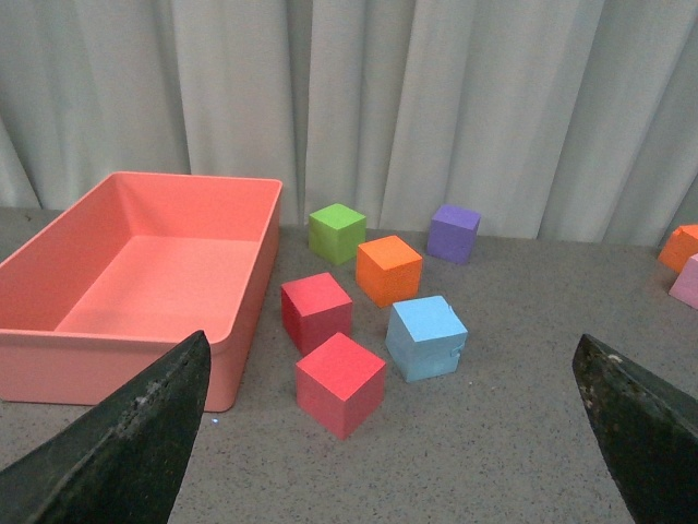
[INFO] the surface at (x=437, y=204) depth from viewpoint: 70.4 centimetres
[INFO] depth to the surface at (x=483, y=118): 63.2 centimetres
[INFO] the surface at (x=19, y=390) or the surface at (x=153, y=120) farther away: the surface at (x=153, y=120)
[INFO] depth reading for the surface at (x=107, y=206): 59.7 centimetres
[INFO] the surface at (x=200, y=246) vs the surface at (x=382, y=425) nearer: the surface at (x=382, y=425)
